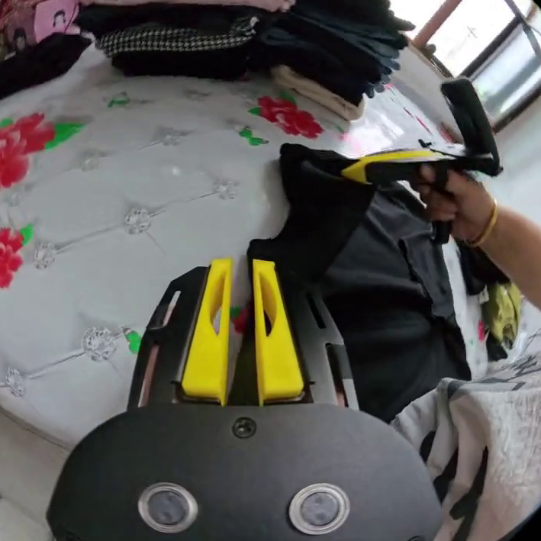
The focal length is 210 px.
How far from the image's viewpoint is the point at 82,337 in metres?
0.185

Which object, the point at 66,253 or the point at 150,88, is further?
the point at 150,88

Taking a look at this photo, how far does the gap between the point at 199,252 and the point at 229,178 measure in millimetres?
144

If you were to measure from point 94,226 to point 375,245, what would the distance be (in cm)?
49.4

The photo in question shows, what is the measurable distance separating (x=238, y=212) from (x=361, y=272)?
0.238 meters

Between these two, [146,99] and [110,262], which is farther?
[146,99]

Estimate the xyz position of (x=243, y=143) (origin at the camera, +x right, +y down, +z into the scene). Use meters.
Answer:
(-0.050, -0.251, 0.376)

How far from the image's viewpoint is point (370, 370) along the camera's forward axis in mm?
326

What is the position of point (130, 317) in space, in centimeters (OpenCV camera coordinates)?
(-16.8, 5.8, 22.0)

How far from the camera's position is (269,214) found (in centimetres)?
34.5

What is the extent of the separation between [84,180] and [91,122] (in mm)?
161

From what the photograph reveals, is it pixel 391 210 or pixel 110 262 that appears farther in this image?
pixel 391 210

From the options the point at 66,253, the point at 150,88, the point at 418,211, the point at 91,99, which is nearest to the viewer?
the point at 66,253

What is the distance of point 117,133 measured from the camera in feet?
0.908

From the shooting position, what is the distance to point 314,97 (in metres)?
0.535

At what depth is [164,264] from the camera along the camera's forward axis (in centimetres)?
25.8

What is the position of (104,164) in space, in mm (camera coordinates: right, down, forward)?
(-266, -172, 255)

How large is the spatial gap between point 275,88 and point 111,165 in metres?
0.530

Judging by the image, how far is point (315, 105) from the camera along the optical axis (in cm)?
54.7

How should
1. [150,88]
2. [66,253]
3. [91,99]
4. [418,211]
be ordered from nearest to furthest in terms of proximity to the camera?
[66,253] → [91,99] → [150,88] → [418,211]

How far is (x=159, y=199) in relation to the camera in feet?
0.915

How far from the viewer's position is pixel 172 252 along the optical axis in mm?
267

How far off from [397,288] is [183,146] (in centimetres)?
48.4
